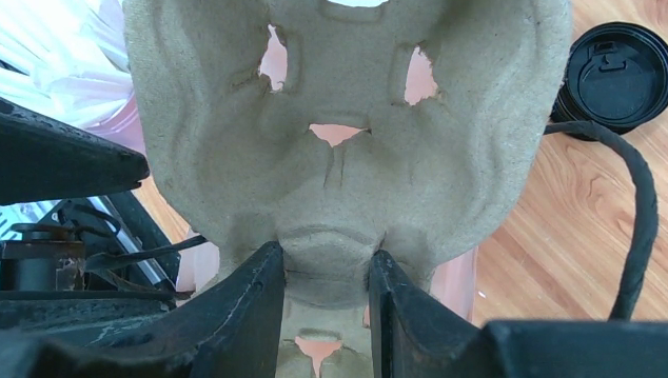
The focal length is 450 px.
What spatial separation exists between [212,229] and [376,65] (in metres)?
0.073

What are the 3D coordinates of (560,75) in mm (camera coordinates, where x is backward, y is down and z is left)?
(-102, -26, -52)

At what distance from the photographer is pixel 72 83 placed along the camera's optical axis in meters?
0.321

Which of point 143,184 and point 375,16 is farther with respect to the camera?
point 143,184

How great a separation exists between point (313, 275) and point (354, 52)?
0.073m

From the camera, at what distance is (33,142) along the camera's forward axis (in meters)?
0.123

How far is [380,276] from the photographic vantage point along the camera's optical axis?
111mm

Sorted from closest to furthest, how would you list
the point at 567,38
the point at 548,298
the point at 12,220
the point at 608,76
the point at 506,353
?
1. the point at 506,353
2. the point at 567,38
3. the point at 608,76
4. the point at 548,298
5. the point at 12,220

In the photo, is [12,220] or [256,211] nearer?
[256,211]

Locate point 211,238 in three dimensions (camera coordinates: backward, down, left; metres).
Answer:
(-0.137, 0.015, 0.037)

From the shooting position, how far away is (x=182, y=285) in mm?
499

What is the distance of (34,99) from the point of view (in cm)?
33.0

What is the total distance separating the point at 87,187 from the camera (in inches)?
5.69

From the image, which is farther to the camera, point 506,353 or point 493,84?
point 493,84

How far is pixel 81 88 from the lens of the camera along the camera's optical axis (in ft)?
1.078

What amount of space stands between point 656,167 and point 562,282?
0.475 ft

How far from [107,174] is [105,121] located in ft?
0.809

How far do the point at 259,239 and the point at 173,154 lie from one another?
0.038 meters

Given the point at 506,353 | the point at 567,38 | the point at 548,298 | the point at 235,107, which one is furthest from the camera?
the point at 548,298

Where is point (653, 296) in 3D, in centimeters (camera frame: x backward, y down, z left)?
(-41.2, 10.1, -30.1)

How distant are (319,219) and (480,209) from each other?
47mm

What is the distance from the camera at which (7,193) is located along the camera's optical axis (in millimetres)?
135

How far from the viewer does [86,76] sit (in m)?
0.326
